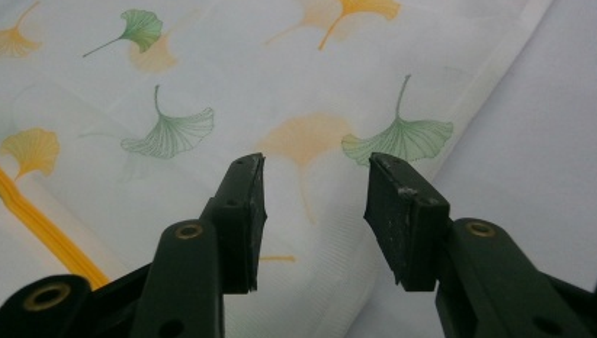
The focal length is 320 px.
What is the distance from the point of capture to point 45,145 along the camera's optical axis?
0.203 metres

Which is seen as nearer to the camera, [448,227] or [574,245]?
[448,227]

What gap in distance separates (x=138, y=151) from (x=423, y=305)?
6.69 inches

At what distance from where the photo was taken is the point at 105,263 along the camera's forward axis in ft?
0.522

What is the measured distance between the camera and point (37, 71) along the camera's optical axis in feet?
0.790

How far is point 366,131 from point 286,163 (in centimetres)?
4.4

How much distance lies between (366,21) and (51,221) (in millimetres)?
219

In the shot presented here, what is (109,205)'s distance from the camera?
17.4cm

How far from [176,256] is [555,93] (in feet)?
0.592

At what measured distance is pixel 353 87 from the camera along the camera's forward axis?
175 millimetres

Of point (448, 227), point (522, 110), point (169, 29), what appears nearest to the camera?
point (448, 227)

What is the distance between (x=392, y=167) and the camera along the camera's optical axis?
94 millimetres

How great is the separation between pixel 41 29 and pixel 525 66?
35.6cm

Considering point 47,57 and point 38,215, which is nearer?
point 38,215

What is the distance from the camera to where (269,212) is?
0.154 meters

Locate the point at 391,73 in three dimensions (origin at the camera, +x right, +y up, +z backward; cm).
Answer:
(5.1, 5.3, -17.4)

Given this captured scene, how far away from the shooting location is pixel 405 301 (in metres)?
0.128

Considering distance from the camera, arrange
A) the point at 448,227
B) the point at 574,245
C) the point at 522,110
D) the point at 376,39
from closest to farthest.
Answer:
the point at 448,227, the point at 574,245, the point at 522,110, the point at 376,39

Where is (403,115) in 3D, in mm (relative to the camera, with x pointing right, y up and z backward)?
(54, 28, -162)

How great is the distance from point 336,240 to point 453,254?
0.077m

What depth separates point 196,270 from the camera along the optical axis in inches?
2.38

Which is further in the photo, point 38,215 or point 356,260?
point 38,215

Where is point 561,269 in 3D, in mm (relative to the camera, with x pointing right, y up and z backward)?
(102, -39, -122)
